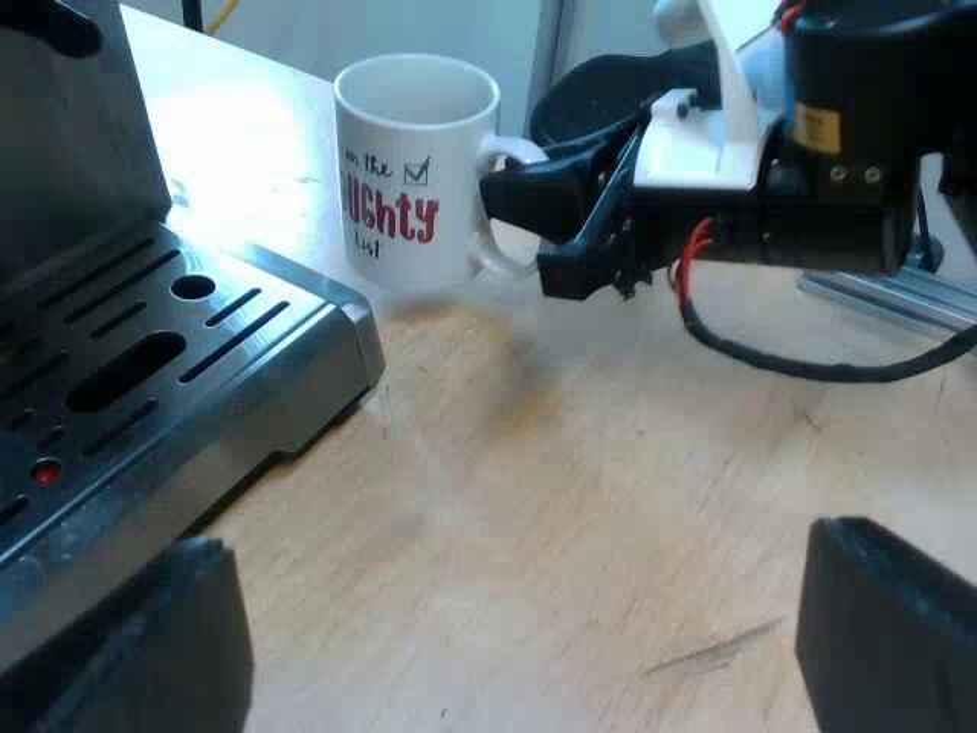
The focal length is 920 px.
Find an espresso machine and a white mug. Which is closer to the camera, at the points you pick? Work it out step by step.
Espresso machine: pixel (171, 365), depth ~ 37.6 cm
White mug: pixel (419, 141), depth ~ 42.3 cm
Depths: 37.6 < 42.3
Answer: espresso machine
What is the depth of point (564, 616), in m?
0.377
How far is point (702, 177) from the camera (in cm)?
36.4
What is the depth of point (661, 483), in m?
0.438
